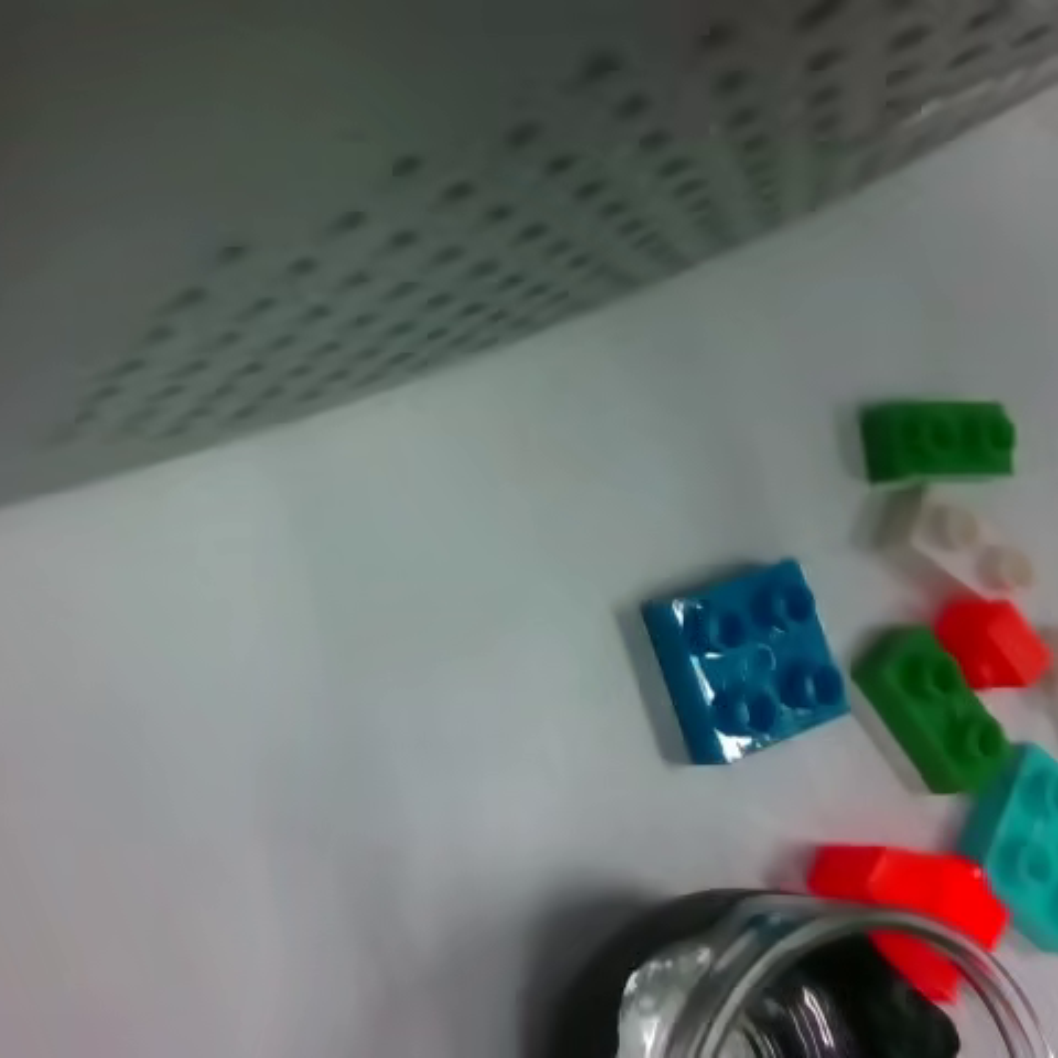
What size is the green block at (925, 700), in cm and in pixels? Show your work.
True size ≈ 3.4 cm
Edges: (882, 637), (983, 784)
Size in pixels = √((983 - 882)² + (784 - 637)²) = 178 px
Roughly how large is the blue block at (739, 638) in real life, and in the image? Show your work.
True size ≈ 3.0 cm
Edges: (720, 582), (774, 741)
Size in pixels = √((774 - 720)² + (741 - 582)²) = 168 px
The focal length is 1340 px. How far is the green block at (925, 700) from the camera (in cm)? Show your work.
Distance from the camera = focal length × true size / size in pixels = 1340 × 3.4 / 178 = 25.6 cm
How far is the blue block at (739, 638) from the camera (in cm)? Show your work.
Distance from the camera = focal length × true size / size in pixels = 1340 × 3.0 / 168 = 23.9 cm
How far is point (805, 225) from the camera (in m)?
0.280
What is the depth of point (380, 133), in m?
0.088
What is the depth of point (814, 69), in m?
0.112
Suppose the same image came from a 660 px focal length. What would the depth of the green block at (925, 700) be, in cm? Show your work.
Distance from the camera = focal length × true size / size in pixels = 660 × 3.4 / 178 = 12.6 cm
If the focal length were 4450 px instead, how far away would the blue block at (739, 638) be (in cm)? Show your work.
Distance from the camera = focal length × true size / size in pixels = 4450 × 3.0 / 168 = 79.5 cm
